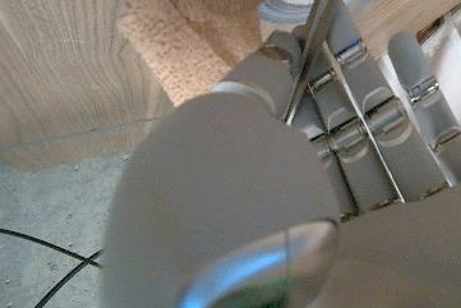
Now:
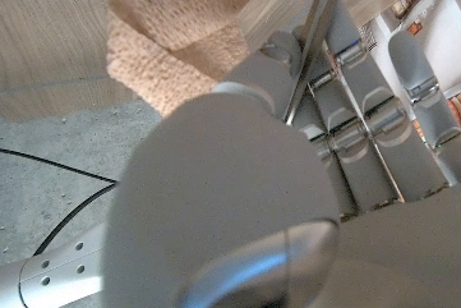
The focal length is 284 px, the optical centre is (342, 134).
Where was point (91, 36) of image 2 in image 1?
[102, 93]
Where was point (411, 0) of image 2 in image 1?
[417, 40]
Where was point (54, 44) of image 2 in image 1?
[66, 102]
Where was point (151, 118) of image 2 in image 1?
hidden
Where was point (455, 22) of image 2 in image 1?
out of view
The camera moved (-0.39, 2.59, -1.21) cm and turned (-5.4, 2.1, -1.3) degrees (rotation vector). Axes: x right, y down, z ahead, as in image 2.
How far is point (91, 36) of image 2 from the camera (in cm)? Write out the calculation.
In image 1: (102, 93)
Lens distortion: small, but non-square pixels can throw off triangulation
Depth ~ 37.7 cm
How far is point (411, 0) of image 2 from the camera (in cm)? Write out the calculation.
In image 1: (417, 40)
Lens distortion: small, but non-square pixels can throw off triangulation
Depth ~ 65.2 cm
